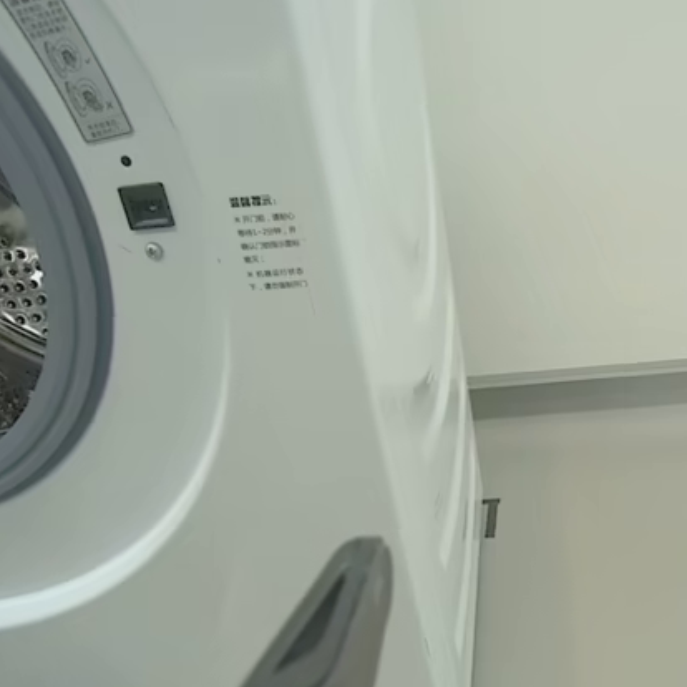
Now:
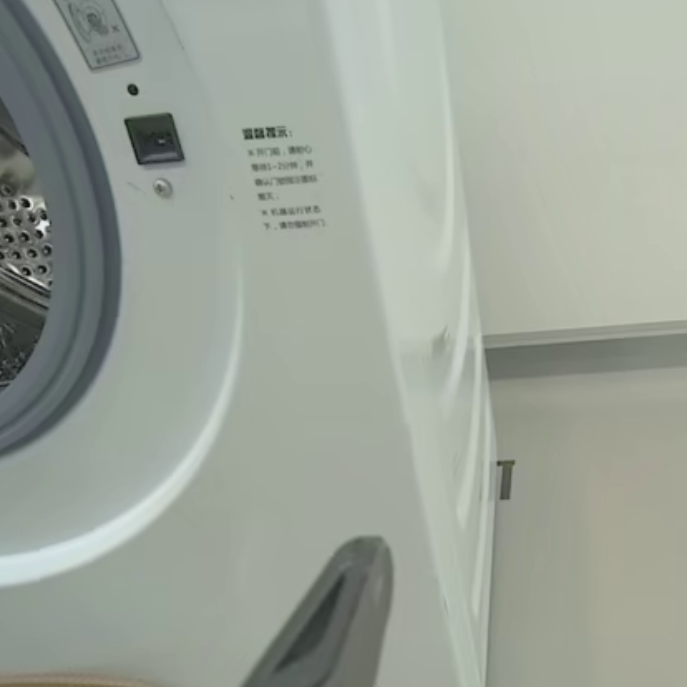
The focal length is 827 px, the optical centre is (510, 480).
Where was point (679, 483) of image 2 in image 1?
[661, 520]
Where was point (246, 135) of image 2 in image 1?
[232, 203]
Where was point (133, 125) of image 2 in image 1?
[126, 193]
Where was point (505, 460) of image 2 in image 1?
[490, 498]
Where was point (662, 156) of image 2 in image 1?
[640, 203]
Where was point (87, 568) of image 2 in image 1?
[77, 611]
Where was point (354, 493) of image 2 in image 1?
[337, 537]
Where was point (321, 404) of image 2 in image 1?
[304, 451]
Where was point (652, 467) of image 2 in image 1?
[635, 504]
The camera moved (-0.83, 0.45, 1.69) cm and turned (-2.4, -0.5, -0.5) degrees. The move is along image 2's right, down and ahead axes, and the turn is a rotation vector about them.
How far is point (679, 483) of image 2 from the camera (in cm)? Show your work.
Same point in image 1: (661, 520)
Lens distortion: small
With the camera's turn undone = (661, 520) rotated by (2.4, 0.5, 0.5) degrees = (668, 487)
Parallax in x = 668 - 679 = -11 px
Pixels from centre = 668 - 510 = 158 px
Depth = (focal length · move right - pixels from centre · move ahead) / parallax = (827 · (-0.83) - 158 · 1.69) / (-11) = (-686.41 - 267.02) / (-11) = -953.43 / (-11) = 86.7 cm
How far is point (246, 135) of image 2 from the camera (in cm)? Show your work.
Same point in image 1: (232, 203)
Lens distortion: small
With the camera's turn undone = (232, 203) rotated by (2.4, 0.5, 0.5) degrees = (238, 162)
Parallax in y = 162 - 135 = 27 px
Pixels from centre = 162 - 480 = -318 px
Depth = (focal length · move down - pixels from centre · move ahead) / parallax = (827 · 0.45 - (-318) · 1.69) / 27 = (372.15 - (-537.42)) / 27 = 909.57 / 27 = 33.7 cm
